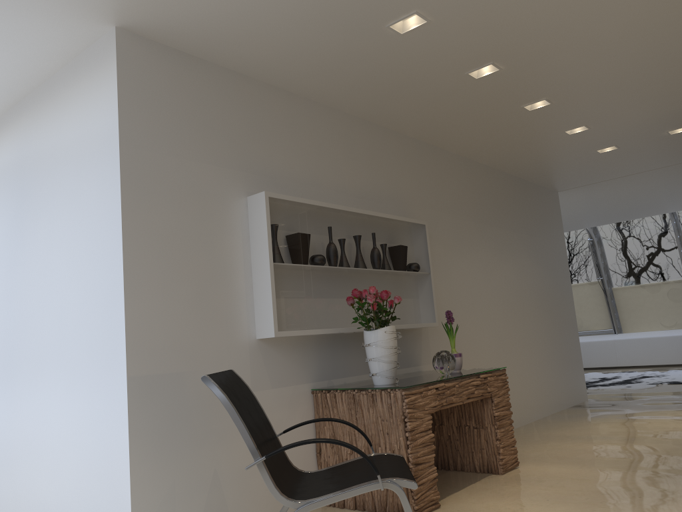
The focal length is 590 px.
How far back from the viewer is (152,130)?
3.38 m

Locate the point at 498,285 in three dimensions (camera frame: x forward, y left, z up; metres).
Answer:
(6.47, -1.73, -0.32)

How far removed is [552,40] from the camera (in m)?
3.92

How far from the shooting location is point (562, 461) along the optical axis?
4.55m

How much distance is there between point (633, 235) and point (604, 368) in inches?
119

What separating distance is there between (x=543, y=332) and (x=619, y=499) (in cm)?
386

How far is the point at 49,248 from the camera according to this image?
369 centimetres

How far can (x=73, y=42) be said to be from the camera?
11.3ft

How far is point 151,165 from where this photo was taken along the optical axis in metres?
3.34

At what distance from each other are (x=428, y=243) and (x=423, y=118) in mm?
1086

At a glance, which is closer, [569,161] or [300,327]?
[300,327]

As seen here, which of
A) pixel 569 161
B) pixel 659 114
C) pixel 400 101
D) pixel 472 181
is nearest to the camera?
pixel 400 101

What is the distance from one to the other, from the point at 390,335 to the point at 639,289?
34.9ft

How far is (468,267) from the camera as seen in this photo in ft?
19.7

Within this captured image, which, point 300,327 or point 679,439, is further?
point 679,439

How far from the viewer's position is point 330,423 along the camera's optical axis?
3886 mm

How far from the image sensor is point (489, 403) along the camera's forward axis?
4.38 m

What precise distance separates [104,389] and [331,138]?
250cm

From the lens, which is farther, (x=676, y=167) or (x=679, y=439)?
(x=676, y=167)

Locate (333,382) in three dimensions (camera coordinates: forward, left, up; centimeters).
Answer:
(420, 5, -90)

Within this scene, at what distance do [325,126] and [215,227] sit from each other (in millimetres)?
1443

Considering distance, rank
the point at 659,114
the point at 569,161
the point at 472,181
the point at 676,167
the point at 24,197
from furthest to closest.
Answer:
the point at 676,167 > the point at 569,161 > the point at 472,181 > the point at 659,114 > the point at 24,197

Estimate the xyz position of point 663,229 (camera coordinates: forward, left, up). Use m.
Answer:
(12.11, -6.61, 0.54)
